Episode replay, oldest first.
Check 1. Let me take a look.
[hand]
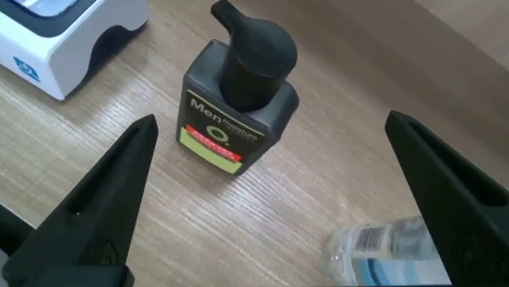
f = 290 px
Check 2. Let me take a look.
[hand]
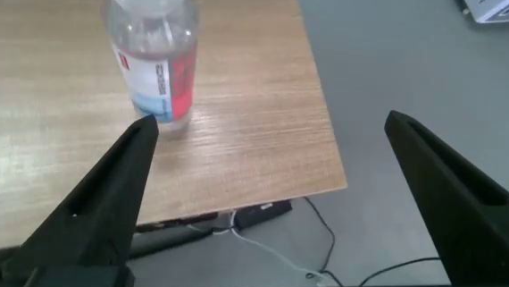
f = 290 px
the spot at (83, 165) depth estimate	28.3 cm
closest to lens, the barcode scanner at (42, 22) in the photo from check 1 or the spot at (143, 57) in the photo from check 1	the barcode scanner at (42, 22) in the photo from check 1
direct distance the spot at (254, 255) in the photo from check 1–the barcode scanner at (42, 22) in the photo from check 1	22.7 cm
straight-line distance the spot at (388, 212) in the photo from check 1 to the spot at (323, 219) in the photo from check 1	6.8 cm
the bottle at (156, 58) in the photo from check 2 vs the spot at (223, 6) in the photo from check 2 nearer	the bottle at (156, 58) in the photo from check 2
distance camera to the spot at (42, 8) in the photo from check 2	30.9 cm
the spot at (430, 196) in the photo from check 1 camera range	9.4 cm
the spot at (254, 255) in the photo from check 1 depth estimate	23.8 cm
